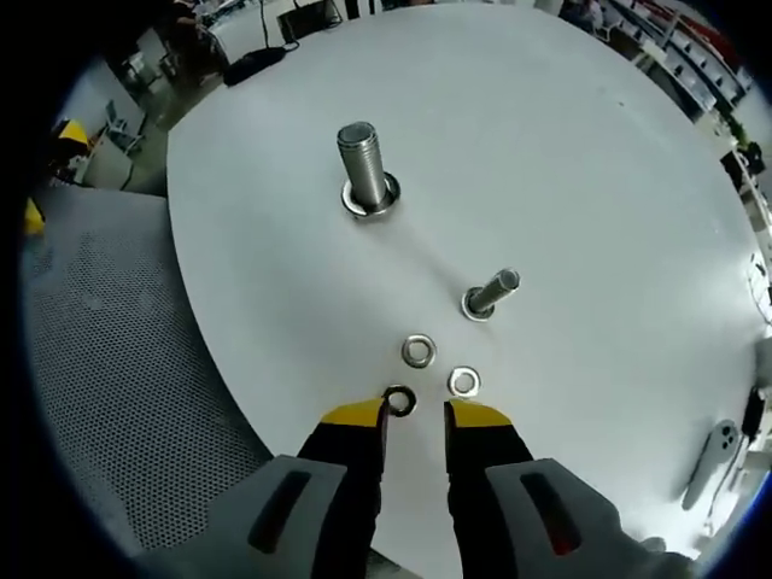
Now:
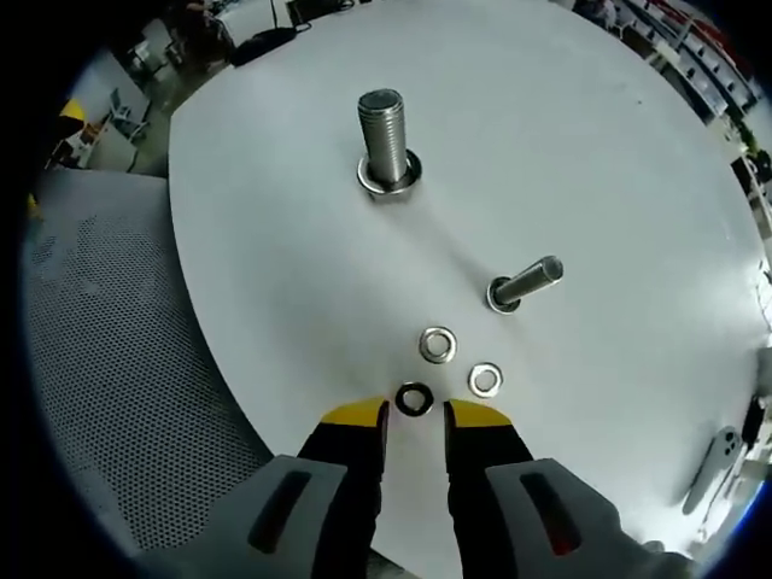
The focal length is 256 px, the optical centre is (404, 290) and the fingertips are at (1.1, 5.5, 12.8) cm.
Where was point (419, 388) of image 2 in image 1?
[404, 391]
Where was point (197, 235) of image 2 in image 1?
[196, 252]
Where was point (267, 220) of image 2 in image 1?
[261, 238]
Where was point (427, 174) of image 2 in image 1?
[406, 193]
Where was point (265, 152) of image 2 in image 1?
[257, 174]
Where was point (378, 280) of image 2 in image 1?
[363, 293]
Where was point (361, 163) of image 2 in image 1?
[345, 187]
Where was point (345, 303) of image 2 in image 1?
[334, 315]
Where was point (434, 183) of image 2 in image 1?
[414, 199]
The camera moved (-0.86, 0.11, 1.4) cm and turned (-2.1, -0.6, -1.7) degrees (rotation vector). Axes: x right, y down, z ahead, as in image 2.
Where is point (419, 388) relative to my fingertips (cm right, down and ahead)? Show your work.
Same point in image 1: (404, 391)
Lens distortion: too large to triangulate
Estimated depth ≈ 12.5 cm
Right of the camera ≈ 0.8 cm
Down from the camera ≈ 5.1 cm
Offset = (right, down, depth) - fingertips = (0.8, 5.1, 12.5) - (1.1, 5.5, 12.8) = (-0.3, -0.4, -0.3) cm
Between the fingers? yes
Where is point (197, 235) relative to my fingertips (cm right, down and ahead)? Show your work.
Same point in image 1: (196, 252)
Lens distortion: too large to triangulate
Estimated depth ≈ 15.0 cm
Right of the camera ≈ -16.5 cm
Down from the camera ≈ -4.4 cm
Offset = (right, down, depth) - fingertips = (-16.5, -4.4, 15.0) - (1.1, 5.5, 12.8) = (-17.6, -9.9, 2.2) cm
Between the fingers? no
